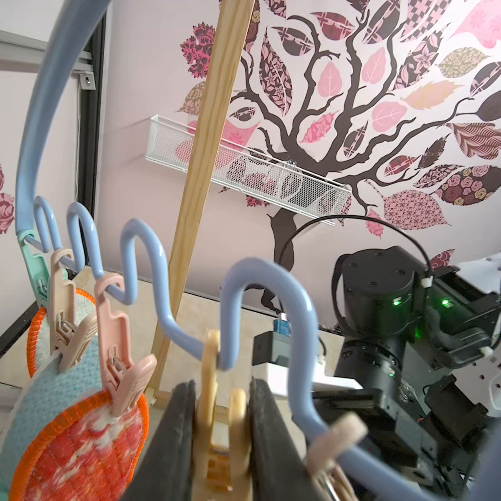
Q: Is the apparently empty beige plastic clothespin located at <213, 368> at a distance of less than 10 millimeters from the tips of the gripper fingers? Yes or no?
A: no
